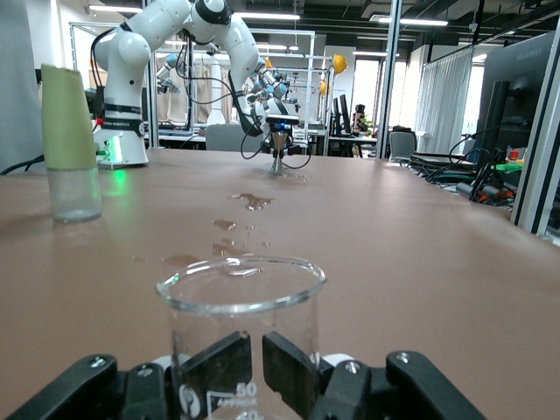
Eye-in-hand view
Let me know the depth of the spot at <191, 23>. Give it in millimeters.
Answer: Looks like 1129 mm.
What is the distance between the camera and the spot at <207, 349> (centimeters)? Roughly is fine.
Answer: 10 cm from the camera.
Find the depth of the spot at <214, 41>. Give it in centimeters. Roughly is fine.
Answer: I'd estimate 119 cm.
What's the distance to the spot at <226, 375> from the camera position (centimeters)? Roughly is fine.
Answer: Roughly 10 cm.
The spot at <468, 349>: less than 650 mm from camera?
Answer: Yes
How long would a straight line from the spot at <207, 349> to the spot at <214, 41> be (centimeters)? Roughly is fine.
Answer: About 129 cm, straight-line.
